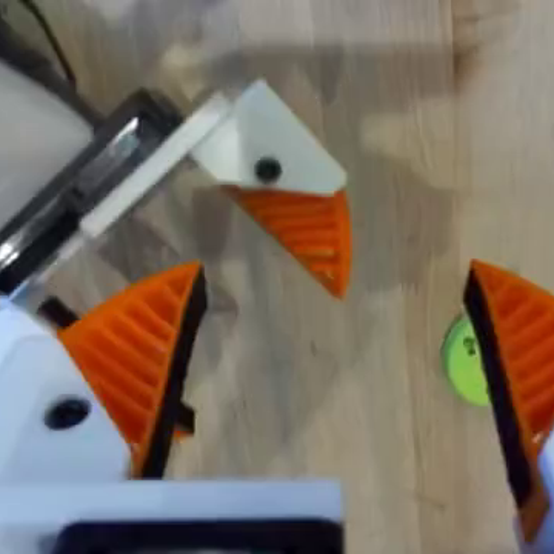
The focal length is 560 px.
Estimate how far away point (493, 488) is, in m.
0.504
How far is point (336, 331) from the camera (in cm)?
44.3
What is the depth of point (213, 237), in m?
0.412
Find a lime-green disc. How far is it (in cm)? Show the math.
Pixel: (460, 347)
Edges: (455, 321), (470, 402)
Size in the image = √((470 − 455)² + (402 − 321)²) = 82 px
True size ≈ 6.7 cm
Distance from the camera = focal length × true size / size in the image = 560 × 6.7 / 82 = 45.8 cm
